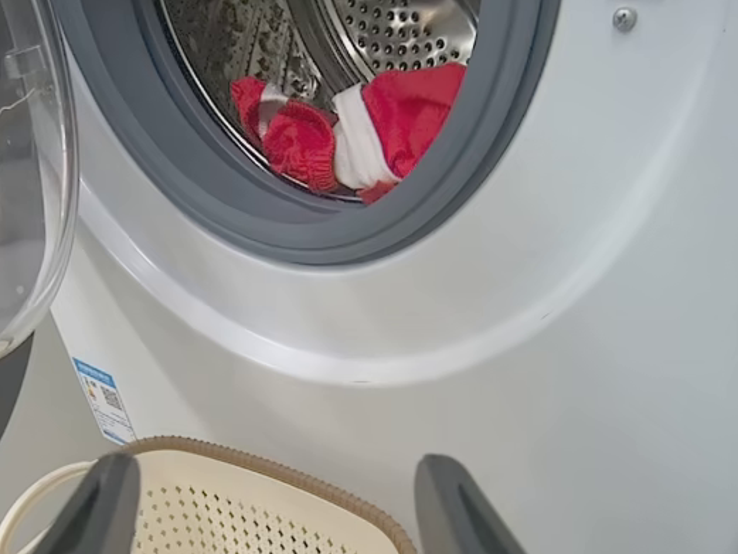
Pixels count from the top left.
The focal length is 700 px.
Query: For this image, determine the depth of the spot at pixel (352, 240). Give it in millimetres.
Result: Somewhere near 413 millimetres.
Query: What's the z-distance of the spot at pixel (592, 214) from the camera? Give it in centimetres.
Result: It's about 32.4 centimetres away.
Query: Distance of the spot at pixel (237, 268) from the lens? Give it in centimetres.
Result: The spot at pixel (237, 268) sits about 48.3 centimetres away.
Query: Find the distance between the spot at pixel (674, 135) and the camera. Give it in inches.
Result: Roughly 11.4 inches from the viewpoint.
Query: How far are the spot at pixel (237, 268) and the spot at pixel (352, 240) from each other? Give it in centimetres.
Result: Around 10.8 centimetres.
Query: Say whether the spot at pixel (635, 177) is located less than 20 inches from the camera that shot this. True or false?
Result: true
